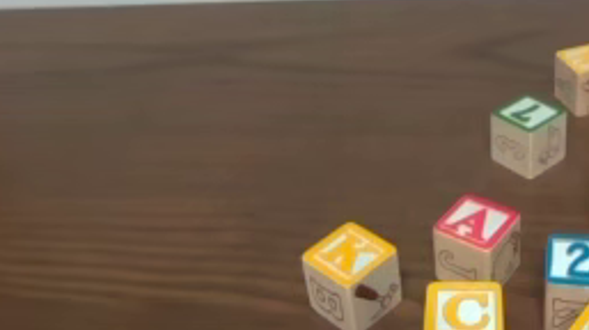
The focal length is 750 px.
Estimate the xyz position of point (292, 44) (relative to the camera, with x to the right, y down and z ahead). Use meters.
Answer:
(0.000, -0.091, 0.563)

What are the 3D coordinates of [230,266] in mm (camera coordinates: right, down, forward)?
(-29, 49, 370)

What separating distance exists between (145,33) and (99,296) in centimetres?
30.7

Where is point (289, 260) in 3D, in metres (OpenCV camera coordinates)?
(-0.001, 0.045, 0.367)

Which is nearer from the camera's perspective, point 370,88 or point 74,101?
point 370,88

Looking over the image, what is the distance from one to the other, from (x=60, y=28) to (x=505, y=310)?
0.480 meters

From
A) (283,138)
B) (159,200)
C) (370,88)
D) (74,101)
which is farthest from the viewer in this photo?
(74,101)

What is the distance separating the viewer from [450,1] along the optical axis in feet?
1.939

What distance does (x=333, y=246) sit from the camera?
0.322 meters

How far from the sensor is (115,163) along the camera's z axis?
46.4 centimetres

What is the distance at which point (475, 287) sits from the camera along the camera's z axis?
0.287 metres

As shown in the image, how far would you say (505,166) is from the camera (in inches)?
15.63

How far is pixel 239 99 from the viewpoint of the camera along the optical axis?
50.6 centimetres

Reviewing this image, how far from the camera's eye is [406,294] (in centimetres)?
33.4

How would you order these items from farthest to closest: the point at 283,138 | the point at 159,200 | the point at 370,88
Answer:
the point at 370,88
the point at 283,138
the point at 159,200

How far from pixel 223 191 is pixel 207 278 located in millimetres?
67

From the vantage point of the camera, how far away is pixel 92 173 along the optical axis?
45.9 cm

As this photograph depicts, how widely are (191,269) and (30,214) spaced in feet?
0.377

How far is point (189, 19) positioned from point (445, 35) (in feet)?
0.722

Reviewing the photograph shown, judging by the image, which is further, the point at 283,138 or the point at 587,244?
the point at 283,138

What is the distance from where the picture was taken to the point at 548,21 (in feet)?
1.751

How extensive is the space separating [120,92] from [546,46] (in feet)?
0.985
